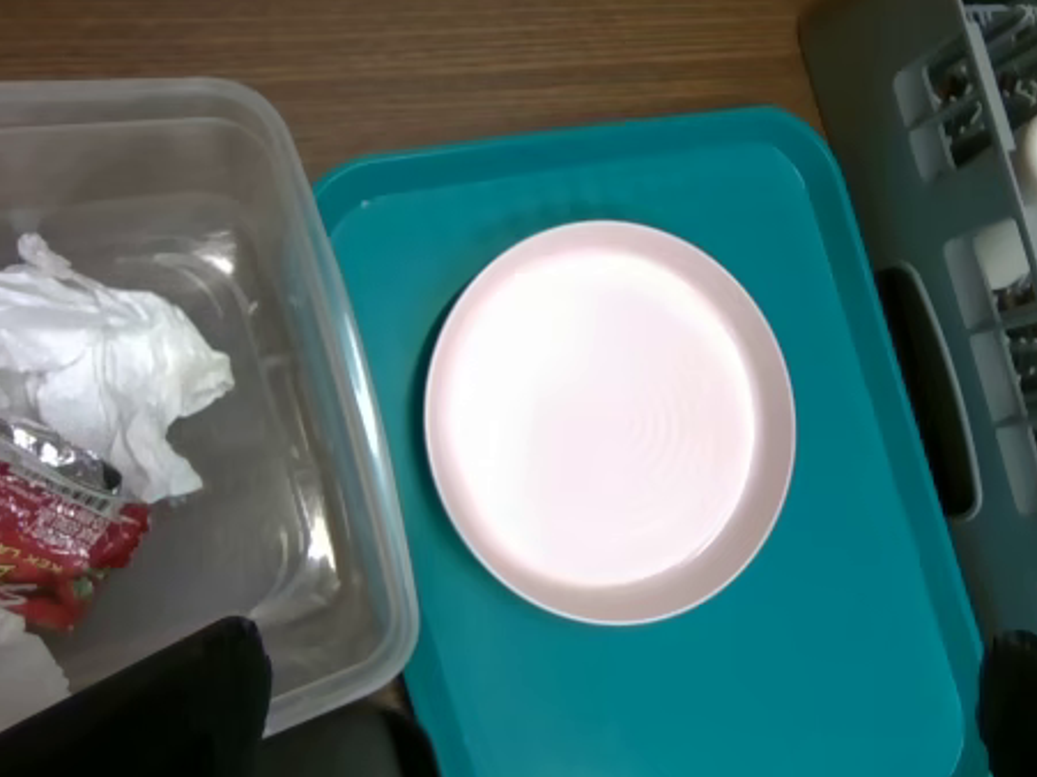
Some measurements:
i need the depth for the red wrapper 0.231 meters
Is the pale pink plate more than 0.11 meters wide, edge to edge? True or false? True
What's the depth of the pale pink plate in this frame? 0.362 meters
